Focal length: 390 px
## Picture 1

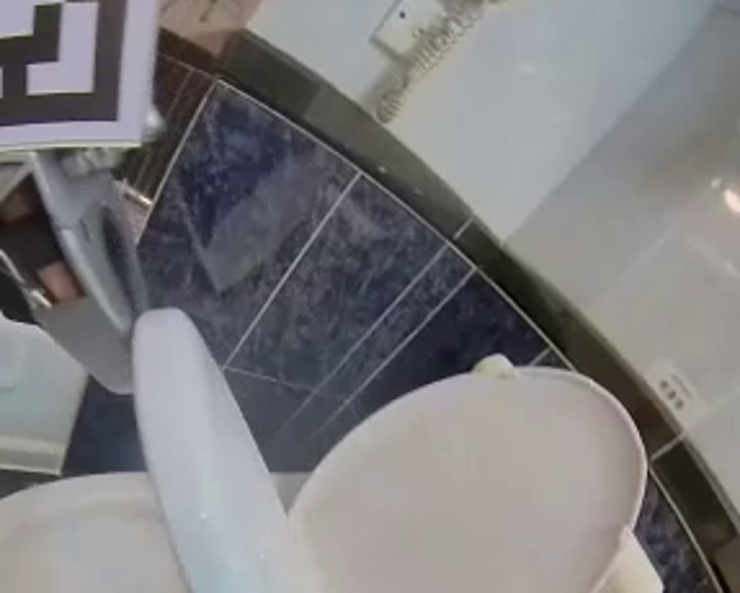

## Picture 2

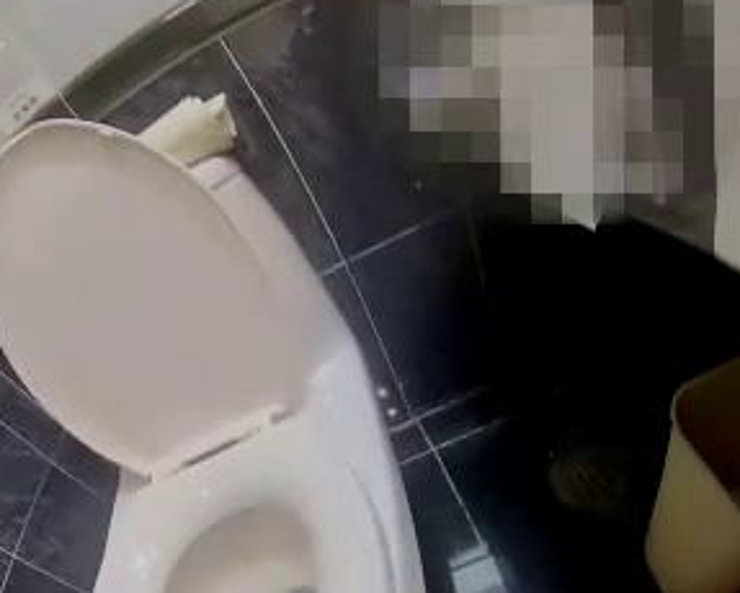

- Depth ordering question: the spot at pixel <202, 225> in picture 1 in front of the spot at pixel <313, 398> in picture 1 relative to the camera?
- yep
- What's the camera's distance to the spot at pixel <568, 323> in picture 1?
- Maybe 26.2 inches.
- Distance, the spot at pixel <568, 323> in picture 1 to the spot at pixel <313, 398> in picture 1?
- roughly 20.8 inches
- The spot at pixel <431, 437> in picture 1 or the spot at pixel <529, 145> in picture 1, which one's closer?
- Closer: the spot at pixel <431, 437> in picture 1
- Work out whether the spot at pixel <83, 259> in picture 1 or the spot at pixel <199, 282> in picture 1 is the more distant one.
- The spot at pixel <199, 282> in picture 1 lies farther out.
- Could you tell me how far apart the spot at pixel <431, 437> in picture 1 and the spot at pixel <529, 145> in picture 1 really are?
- My estimate is 20.4 inches.
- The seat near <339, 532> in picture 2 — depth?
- The seat near <339, 532> in picture 2 sits about 11.8 inches away.
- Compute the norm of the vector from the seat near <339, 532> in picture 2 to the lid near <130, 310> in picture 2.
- approx 13.4 inches
